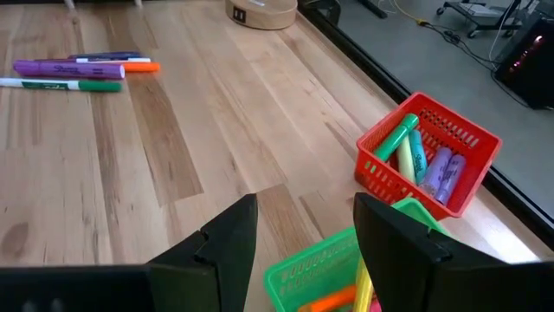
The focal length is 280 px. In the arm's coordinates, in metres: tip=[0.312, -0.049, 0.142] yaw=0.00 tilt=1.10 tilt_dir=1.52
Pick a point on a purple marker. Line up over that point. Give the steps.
Purple marker: pixel (28, 68)
Going straight down, the gripper lands at: (280, 289)
Offset right in the image ≈ -0.311 m
Offset up in the image ≈ 0.250 m
Image right, in the arm's axes = (cos(yaw), sin(yaw)) = (cos(0.00), sin(0.00)) = (1.000, 0.000)
Image up, in the arm's axes = (-sin(yaw), cos(yaw)) = (0.000, 1.000)
Move = offset right · image right + offset up · image up = -0.311 · (1.000, 0.000) + 0.250 · (0.000, 1.000) = (-0.311, 0.250) m
Goal = tip + move = (0.312, -0.049) + (-0.311, 0.250) = (0.001, 0.201) m
Length of the move = √((-0.311)² + 0.250²) = 0.399 m
Lined up already (within 0.02 m)? 0.399 ≥ 0.02, so no
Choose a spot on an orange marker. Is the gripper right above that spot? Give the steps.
Orange marker: pixel (339, 298)
Going straight down, the gripper lands at: (280, 289)
Offset right in the image ≈ 0.050 m
Offset up in the image ≈ 0.005 m, ignoring height (the point only appears below the landing spot because of the viewpoint)
Image right, in the arm's axes = (cos(yaw), sin(yaw)) = (cos(0.00), sin(0.00)) = (1.000, 0.000)
Image up, in the arm's axes = (-sin(yaw), cos(yaw)) = (0.000, 1.000)
Move = offset right · image right + offset up · image up = 0.050 · (1.000, 0.000) + 0.005 · (0.000, 1.000) = (0.050, 0.005) m
Goal = tip + move = (0.312, -0.049) + (0.050, 0.005) = (0.362, -0.044) m
Length of the move = √(0.050² + 0.005²) = 0.050 m
Lined up (within 0.02 m)? 0.050 ≥ 0.02, so no
